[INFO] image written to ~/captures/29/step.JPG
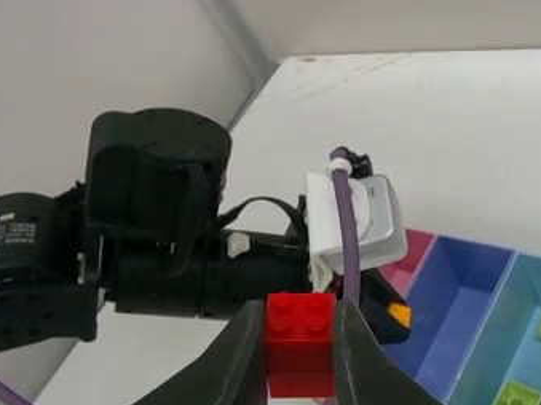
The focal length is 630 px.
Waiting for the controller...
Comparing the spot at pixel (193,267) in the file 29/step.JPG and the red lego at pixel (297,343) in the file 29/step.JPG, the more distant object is the spot at pixel (193,267) in the file 29/step.JPG.
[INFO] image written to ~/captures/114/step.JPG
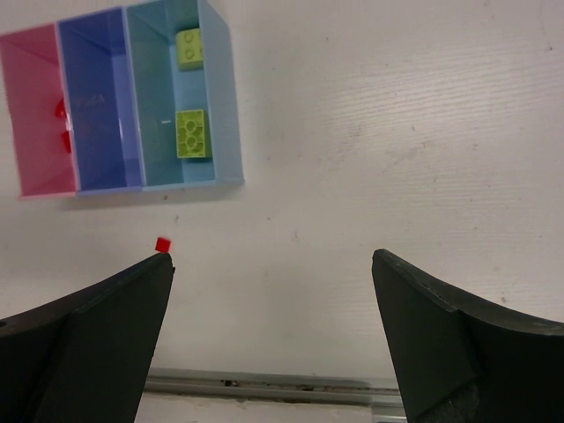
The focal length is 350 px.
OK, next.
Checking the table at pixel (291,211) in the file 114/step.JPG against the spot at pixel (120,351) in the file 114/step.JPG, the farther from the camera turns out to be the table at pixel (291,211) in the file 114/step.JPG.
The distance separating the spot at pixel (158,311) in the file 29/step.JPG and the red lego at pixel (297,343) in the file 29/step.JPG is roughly 10.6 in.
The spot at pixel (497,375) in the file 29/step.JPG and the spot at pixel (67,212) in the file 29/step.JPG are 13.3 in apart.
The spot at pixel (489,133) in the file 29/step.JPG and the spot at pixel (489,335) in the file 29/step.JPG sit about 11.3 in from each other.
